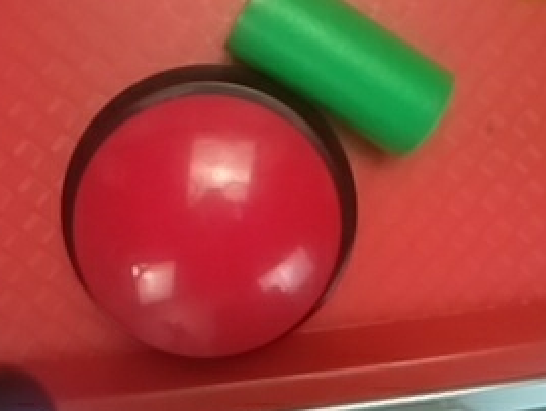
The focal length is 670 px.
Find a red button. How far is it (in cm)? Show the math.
Pixel: (211, 209)
Edges: (123, 323), (301, 116)
Span in the image = sqrt((301 - 123)**2 + (323 - 116)**2) = 273 px
True span ~ 7.1 cm
Distance from the camera = focal length * true span / span in the image = 670 * 7.1 / 273 = 17.4 cm
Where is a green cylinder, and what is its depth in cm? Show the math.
Pixel: (298, 33)
Edges: (247, 2), (438, 120)
Span in the image = sqrt((438 - 247)**2 + (120 - 2)**2) = 225 px
True span ~ 5.9 cm
Distance from the camera = focal length * true span / span in the image = 670 * 5.9 / 225 = 17.6 cm
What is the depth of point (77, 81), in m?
0.19
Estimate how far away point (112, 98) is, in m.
0.20
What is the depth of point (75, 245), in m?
0.17
